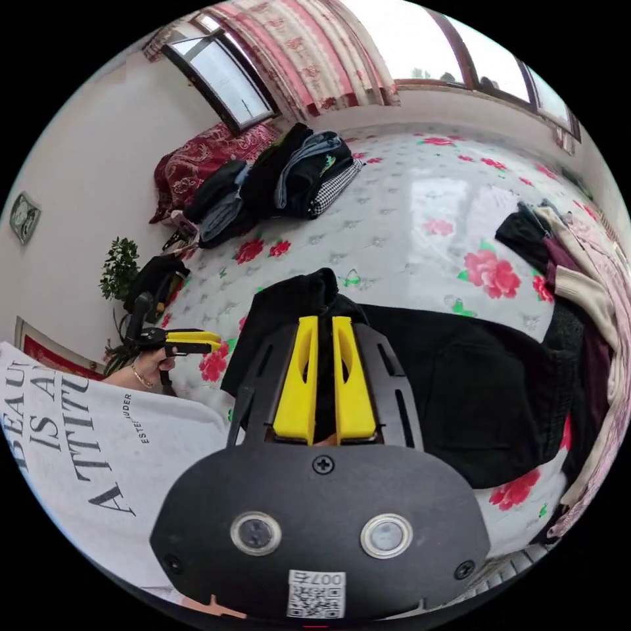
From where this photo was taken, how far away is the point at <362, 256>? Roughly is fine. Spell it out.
Fifty centimetres.
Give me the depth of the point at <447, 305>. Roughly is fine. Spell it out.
Thirty-five centimetres.
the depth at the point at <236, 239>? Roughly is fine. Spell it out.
Eighty-seven centimetres.
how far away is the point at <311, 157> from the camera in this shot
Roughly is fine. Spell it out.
Fifty-two centimetres.
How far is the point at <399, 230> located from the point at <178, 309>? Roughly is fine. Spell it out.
One hundred five centimetres.
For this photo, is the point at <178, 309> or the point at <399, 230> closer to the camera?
The point at <399, 230>.
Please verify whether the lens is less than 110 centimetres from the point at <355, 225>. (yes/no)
Yes.
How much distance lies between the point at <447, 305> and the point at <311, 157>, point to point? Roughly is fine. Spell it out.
Sixty-seven centimetres.
